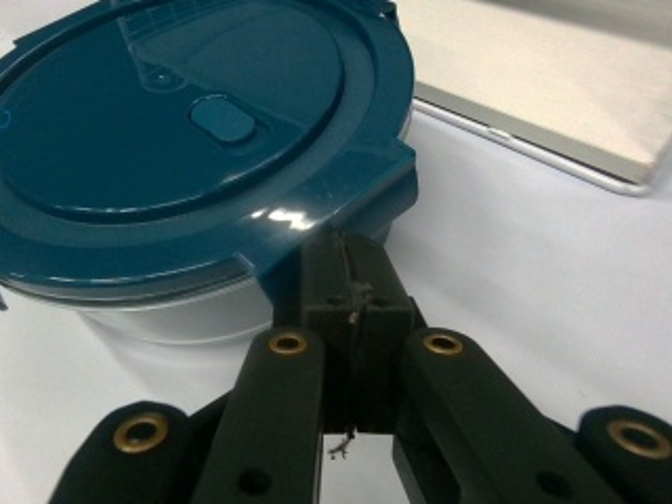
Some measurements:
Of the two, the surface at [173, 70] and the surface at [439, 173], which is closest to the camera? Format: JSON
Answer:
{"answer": "surface at [173, 70]"}
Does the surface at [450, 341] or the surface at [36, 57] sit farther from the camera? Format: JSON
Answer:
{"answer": "surface at [36, 57]"}
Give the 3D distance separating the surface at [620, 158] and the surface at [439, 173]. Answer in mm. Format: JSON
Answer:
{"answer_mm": 64}
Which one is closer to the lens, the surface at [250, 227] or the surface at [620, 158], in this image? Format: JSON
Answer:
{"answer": "surface at [250, 227]"}
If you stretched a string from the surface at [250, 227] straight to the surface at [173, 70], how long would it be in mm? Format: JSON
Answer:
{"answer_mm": 83}
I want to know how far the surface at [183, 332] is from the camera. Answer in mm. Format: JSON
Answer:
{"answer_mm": 138}
